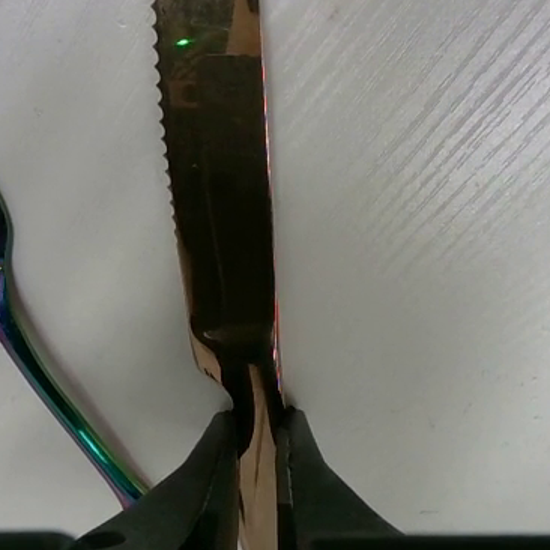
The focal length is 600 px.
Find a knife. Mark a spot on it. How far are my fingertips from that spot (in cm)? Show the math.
Where the fingertips would meet: pixel (264, 423), depth: about 14.9 cm
Knife: pixel (208, 20), depth: about 10.1 cm
Forward = object depth - fingertip depth = 10.1 - 14.9 = -4.8 cm
Right of the fingertips: about -0.8 cm
Down from the fingertips: about -7.5 cm
Straight-line distance = sqrt(forward^2 + right^2 + down^2) = sqrt((-4.8)^2 + (-0.8)^2 + (-7.5)^2) = 8.9 cm
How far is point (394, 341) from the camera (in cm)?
14.1
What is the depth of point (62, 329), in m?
0.137
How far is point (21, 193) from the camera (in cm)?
11.8
